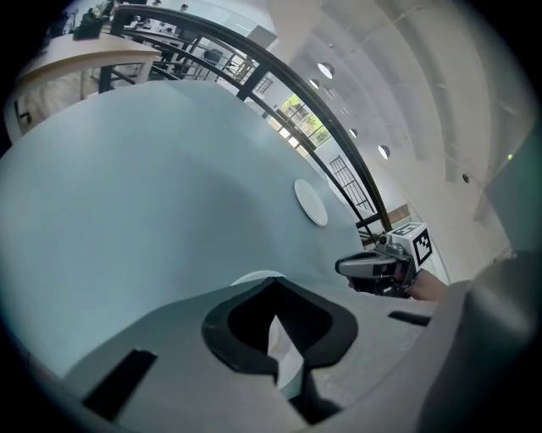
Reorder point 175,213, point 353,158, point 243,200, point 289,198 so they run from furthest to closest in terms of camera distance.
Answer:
point 353,158 > point 289,198 > point 243,200 > point 175,213

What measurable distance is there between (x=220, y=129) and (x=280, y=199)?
219 mm

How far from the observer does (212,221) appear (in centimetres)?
15.6

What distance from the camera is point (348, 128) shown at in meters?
5.362

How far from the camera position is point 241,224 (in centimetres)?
18.8

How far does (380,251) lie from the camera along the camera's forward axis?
208 millimetres

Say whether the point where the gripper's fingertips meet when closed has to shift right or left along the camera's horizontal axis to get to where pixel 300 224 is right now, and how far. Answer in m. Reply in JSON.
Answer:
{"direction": "right", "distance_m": 0.057}

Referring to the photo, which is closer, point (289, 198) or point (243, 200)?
point (243, 200)

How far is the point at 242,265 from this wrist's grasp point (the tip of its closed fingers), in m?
0.069

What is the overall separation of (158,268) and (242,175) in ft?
0.655

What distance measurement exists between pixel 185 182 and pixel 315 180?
1.799 feet

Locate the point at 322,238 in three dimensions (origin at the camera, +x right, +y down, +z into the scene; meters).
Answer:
(0.141, 0.065, 0.351)

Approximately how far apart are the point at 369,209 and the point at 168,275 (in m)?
5.939

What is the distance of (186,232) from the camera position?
128 millimetres

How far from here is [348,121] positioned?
4.977 m

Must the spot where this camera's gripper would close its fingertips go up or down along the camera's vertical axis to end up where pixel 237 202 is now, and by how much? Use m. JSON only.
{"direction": "up", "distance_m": 0.074}

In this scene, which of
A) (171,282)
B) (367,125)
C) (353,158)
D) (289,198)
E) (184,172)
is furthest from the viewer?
(367,125)

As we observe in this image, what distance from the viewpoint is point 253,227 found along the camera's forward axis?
0.200 m

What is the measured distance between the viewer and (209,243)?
0.142 m

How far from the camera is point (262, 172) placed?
0.957 feet

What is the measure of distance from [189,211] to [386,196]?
6.118 m

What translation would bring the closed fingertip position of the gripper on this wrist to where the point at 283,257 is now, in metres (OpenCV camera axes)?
(0.010, 0.020, 0.105)

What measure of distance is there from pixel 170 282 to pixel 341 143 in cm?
91.8

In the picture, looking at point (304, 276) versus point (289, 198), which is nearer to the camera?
point (304, 276)

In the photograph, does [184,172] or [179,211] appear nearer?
[179,211]

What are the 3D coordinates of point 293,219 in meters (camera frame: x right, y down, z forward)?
(0.047, 0.009, 0.291)

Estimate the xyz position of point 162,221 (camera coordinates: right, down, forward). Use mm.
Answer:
(-119, 7, 113)
